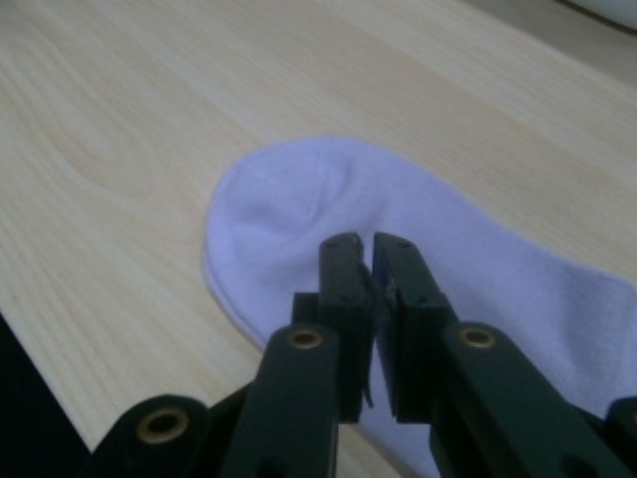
distance camera the surface at (130, 168)
In inches, please. Leave out the unit. Answer: 6.9
Camera-to-surface at (281, 56) range in inches? Leave out the unit. Answer: 8.0
i need the depth for the surface at (578, 305)
In inches, please. Leave out the unit. Answer: 5.4
